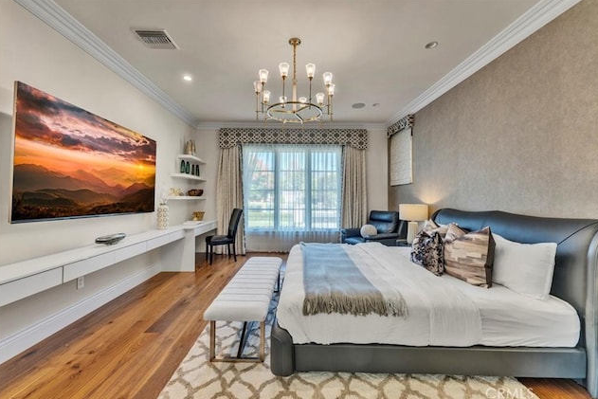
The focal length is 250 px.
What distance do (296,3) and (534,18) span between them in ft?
6.67

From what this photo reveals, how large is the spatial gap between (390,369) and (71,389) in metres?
2.07

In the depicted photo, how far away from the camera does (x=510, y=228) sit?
2.24 meters

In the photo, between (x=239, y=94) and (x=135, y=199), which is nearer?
(x=135, y=199)

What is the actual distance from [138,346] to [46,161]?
66.8 inches

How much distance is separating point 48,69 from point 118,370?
8.30ft

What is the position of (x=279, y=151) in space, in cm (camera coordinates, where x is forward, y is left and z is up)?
(550, 44, 107)

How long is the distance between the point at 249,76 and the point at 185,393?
10.9 ft

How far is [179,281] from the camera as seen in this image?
11.9 feet

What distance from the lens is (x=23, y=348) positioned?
195 cm

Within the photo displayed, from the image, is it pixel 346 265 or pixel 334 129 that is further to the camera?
pixel 334 129

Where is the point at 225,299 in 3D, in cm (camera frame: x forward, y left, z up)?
(190, 57, -76)

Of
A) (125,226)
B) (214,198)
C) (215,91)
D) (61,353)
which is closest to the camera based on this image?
(61,353)

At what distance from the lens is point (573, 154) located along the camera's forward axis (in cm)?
190

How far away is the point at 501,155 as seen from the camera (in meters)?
2.57

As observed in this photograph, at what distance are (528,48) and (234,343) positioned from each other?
3661 mm

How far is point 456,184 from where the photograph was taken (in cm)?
328

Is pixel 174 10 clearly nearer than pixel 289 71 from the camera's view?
Yes

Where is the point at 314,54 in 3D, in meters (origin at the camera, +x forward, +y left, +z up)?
(2.77, -0.17, 1.61)

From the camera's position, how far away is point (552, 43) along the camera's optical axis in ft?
6.69

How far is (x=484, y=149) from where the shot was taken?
279 centimetres

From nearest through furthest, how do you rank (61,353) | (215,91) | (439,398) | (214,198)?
(439,398), (61,353), (215,91), (214,198)

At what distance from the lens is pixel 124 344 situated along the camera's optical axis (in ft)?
6.81
